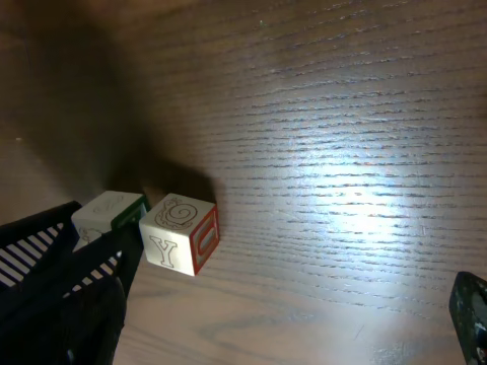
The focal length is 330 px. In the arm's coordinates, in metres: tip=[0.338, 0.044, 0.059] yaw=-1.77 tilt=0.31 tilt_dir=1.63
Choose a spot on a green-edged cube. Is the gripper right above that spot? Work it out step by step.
Green-edged cube: pixel (110, 212)
Going straight down, the gripper lands at: (327, 185)
Gap right in the picture ≈ -0.118 m
Gap up in the picture ≈ -0.028 m
Picture right, in the arm's axes = (cos(yaw), sin(yaw)) = (cos(-1.77), sin(-1.77)) = (-0.198, -0.980)
Picture up, in the arm's axes = (-sin(yaw), cos(yaw)) = (0.980, -0.198)
Move = gap right × picture right + gap up × picture up = -0.118 × (-0.198, -0.980) + (-0.028) × (0.980, -0.198) = (-0.004, 0.121) m
New position = tip + move = (0.338, 0.044) + (-0.004, 0.121) = (0.334, 0.165) m
Length of the move = √((-0.004)² + 0.121²) = 0.121 m
Lined up (within 0.02 m)? 0.121 ≥ 0.02, so no
